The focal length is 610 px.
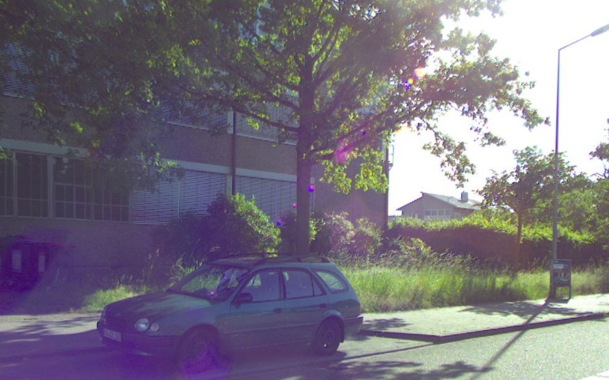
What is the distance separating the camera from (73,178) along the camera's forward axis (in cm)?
2036

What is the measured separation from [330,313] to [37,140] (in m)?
13.9

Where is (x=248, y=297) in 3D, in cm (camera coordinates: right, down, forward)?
(-86, 160, 929)

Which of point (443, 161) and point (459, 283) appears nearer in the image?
point (459, 283)

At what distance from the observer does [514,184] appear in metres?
24.8

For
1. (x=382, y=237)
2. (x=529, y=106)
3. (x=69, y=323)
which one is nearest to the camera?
(x=69, y=323)

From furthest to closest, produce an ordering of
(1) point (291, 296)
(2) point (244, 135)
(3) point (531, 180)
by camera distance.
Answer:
(2) point (244, 135)
(3) point (531, 180)
(1) point (291, 296)

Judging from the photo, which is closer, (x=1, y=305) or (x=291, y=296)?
(x=291, y=296)

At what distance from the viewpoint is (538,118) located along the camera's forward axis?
691 inches

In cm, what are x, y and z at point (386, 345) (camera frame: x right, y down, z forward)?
(136, 248, 1015)

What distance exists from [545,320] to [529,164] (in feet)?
46.5

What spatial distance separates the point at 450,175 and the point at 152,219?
10.7 meters

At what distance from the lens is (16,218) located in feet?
61.3

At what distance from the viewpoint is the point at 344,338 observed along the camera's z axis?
10538 mm

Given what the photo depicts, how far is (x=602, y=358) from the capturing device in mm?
9435

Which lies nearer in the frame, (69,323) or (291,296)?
(291,296)

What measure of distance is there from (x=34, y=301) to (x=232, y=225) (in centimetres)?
680

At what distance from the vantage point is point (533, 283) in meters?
20.8

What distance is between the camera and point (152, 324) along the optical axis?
720cm

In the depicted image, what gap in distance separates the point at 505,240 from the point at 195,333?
23867 millimetres

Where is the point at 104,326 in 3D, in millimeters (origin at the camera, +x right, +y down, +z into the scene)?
(-2631, 1719, 7710)

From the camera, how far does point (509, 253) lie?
29.2 m

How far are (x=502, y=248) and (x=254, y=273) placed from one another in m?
22.5
